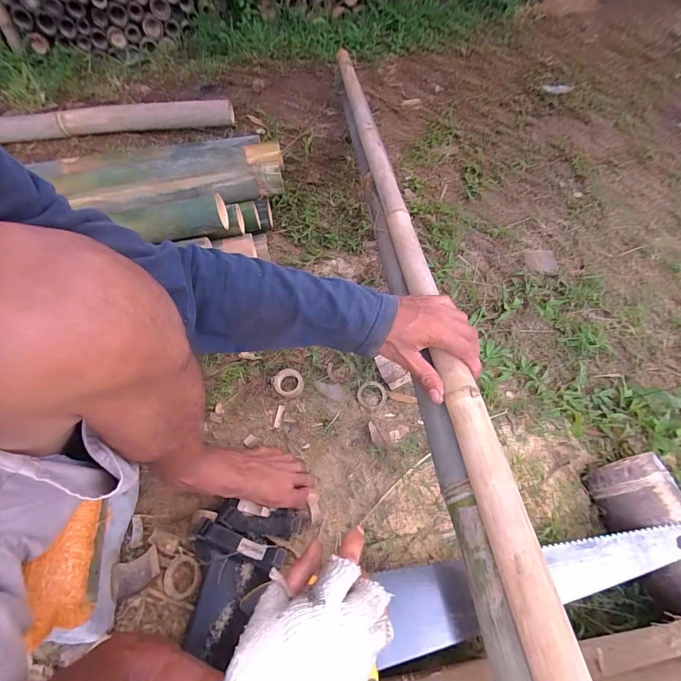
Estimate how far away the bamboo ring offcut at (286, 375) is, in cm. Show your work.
Opposite edges: (272, 383), (304, 383)
Real size ≈ 6.2 cm
Size in pixels = 304 - 272 = 32 px
Focal length ≈ 360 px
Distance from the camera = focal length × real size / size in pixels = 360 × 6.2 / 32 = 69.8 cm
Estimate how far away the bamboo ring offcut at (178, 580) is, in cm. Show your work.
Opposite edges: (181, 553), (181, 601)
Real size ≈ 7.0 cm
Size in pixels = 601 - 553 = 48 px
Distance from the camera = focal length × real size / size in pixels = 360 × 7.0 / 48 = 52.5 cm
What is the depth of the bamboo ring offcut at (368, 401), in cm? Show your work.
Opposite edges: (356, 396), (387, 396)
Real size ≈ 5.7 cm
Size in pixels = 387 - 356 = 31 px
Distance from the camera = focal length × real size / size in pixels = 360 × 5.7 / 31 = 66.2 cm
